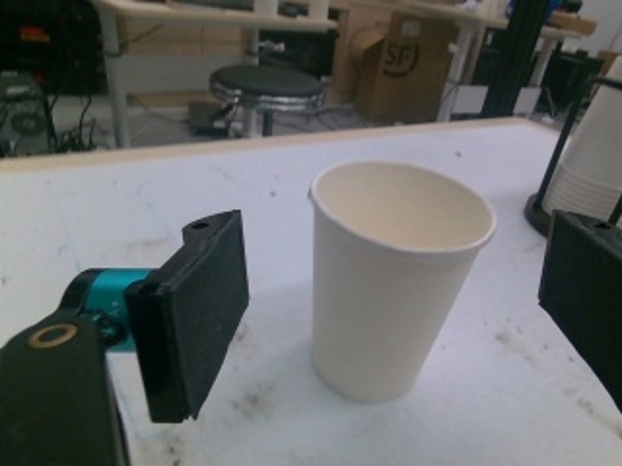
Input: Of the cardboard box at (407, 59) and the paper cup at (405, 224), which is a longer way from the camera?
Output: Looks like the cardboard box.
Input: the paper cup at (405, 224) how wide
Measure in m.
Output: Around 0.06m across.
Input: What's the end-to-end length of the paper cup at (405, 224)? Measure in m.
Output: About 0.10m.
